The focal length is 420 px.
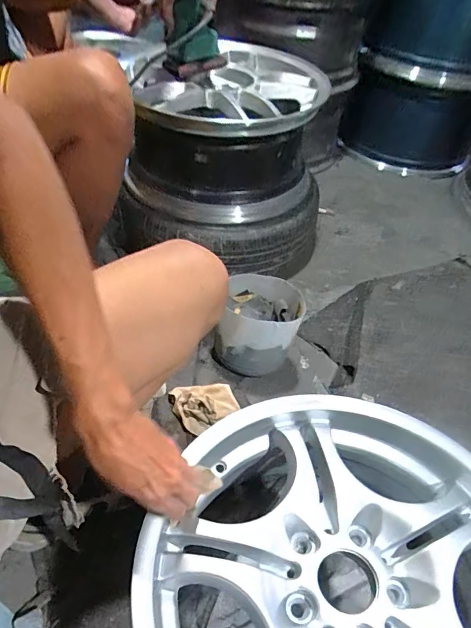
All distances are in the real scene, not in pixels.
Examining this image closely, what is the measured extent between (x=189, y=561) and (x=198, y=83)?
0.96m

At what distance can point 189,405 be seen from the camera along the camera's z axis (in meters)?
0.78

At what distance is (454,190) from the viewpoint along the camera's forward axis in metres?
1.51

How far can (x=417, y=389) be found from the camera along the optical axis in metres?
0.88

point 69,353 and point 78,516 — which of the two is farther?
point 78,516

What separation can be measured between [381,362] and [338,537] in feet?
1.73

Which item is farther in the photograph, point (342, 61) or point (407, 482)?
point (342, 61)

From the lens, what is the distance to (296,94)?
3.503ft

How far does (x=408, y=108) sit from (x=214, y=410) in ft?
5.06

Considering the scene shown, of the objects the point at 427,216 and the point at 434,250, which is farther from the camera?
the point at 427,216

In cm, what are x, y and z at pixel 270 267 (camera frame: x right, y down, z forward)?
(8.2, -9.9, 107.1)

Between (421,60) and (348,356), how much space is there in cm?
113.9

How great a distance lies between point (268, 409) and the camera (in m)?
0.56

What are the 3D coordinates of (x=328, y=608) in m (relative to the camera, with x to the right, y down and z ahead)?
(0.101, 0.315, 0.402)

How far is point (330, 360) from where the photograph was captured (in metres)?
0.91

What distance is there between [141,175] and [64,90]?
0.39 m

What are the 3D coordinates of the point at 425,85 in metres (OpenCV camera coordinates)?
(0.622, -0.719, 1.604)

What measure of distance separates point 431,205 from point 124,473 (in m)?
1.36

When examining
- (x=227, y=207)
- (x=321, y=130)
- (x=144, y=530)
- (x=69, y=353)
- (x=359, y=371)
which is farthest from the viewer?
(x=321, y=130)

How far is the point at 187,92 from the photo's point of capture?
1.03 meters

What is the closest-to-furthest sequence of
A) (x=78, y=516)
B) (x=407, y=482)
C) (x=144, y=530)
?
(x=144, y=530), (x=78, y=516), (x=407, y=482)

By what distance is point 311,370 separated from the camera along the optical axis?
0.90m

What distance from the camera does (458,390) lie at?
2.907 ft
